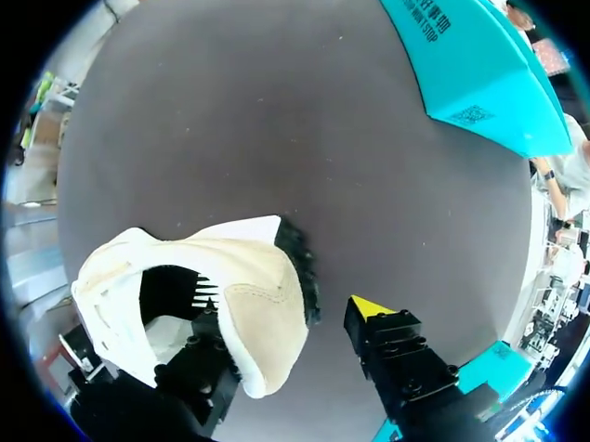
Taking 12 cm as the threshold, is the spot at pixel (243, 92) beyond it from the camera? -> yes
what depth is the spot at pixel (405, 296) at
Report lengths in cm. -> 17.1 cm
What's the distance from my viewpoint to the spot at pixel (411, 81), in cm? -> 15.1 cm
